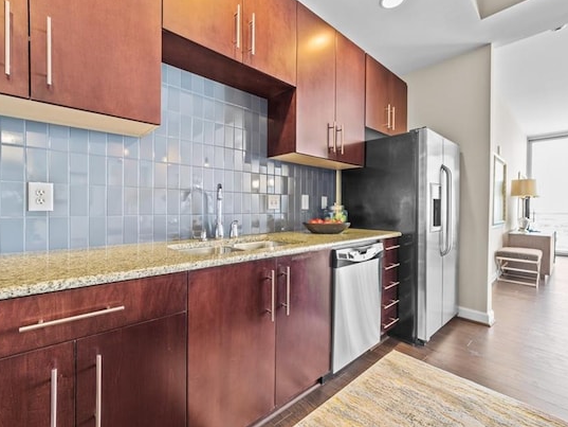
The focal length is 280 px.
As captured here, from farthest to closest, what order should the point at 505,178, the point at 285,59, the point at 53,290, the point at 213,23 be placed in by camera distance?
the point at 505,178, the point at 285,59, the point at 213,23, the point at 53,290

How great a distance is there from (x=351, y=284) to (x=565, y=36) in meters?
3.29

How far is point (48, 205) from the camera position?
1210 millimetres

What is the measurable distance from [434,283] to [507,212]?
3.82 meters

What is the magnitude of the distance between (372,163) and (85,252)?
2.23 metres

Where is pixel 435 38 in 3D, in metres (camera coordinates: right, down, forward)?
(1.35, -1.57, 2.57)

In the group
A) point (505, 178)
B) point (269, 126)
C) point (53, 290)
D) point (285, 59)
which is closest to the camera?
point (53, 290)

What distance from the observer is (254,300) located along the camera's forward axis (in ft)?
4.22

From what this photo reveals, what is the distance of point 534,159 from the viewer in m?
6.28

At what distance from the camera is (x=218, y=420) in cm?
117

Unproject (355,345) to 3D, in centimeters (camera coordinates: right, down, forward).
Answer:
(48, 89, 191)

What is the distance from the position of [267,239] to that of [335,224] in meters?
0.55

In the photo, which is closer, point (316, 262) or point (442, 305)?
point (316, 262)

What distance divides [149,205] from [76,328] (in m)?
0.83

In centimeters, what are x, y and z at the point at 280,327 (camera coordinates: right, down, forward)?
(-2, 58, 142)

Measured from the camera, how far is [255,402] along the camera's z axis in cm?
132

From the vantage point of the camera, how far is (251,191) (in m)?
2.03

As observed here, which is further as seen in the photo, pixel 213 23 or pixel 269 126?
pixel 269 126

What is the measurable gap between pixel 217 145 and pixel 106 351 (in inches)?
51.5

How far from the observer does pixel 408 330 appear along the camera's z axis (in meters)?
2.35

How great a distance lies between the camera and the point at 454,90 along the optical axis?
2929 mm

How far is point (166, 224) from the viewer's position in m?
1.60
